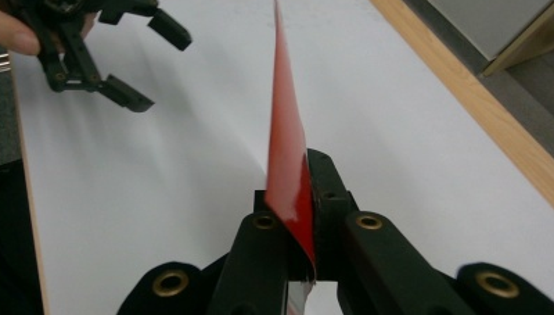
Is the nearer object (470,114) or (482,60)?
(470,114)

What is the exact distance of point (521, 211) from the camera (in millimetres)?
336

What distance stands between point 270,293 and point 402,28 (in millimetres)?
536

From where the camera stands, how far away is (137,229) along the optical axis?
0.887ft

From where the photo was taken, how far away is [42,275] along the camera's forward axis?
243 millimetres

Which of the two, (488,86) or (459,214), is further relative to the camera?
(488,86)

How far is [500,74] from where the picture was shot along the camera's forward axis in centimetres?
137.5

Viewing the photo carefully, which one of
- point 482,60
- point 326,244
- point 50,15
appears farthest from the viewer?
point 482,60

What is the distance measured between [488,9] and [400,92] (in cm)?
121.1

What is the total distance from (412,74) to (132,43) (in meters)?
0.373

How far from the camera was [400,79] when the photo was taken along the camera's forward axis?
0.408 metres

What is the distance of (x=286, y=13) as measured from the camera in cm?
44.1

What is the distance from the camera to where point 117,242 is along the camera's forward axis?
0.864ft

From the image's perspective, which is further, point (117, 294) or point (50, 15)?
point (117, 294)

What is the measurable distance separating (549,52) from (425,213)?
5.790 feet

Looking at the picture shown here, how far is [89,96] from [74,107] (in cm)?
2.0

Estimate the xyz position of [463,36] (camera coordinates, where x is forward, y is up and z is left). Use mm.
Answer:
(1360, 547, -844)

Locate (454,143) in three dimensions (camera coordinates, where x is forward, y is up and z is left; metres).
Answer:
(0.368, 0.017, -0.217)

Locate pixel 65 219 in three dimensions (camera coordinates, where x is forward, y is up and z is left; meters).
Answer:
(0.266, -0.056, 0.189)

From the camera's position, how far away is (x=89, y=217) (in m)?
0.270

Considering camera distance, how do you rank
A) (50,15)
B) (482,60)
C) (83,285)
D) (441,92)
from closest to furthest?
(50,15) → (83,285) → (441,92) → (482,60)

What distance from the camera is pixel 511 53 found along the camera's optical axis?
49.32 inches

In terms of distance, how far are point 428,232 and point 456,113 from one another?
0.579ft
